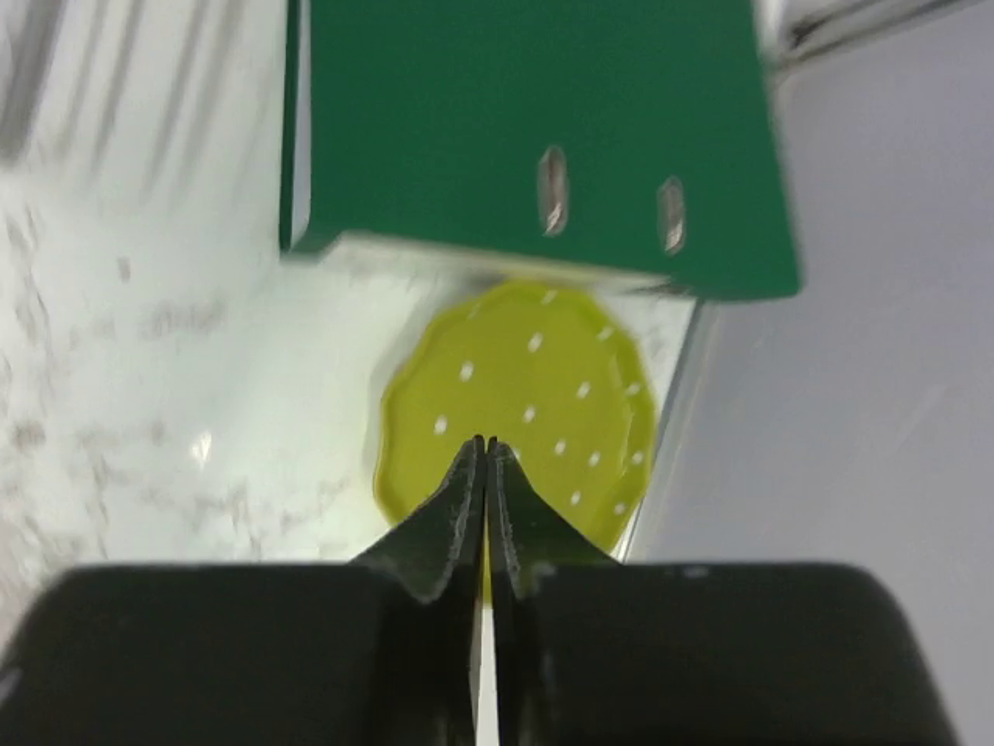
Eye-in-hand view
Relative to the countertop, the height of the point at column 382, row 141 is 68 millimetres.
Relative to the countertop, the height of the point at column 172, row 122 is 0 millimetres.
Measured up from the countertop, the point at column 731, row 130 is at 50 millimetres.
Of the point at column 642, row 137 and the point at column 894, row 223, the point at column 894, row 223 is higher.
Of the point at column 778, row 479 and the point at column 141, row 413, the point at column 141, row 413 is lower.
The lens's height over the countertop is 326 millimetres.
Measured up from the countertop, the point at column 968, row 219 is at 137 millimetres.
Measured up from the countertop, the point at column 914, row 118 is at 87 millimetres.
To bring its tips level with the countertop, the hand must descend 197 millimetres.
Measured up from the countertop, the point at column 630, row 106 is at 55 millimetres.
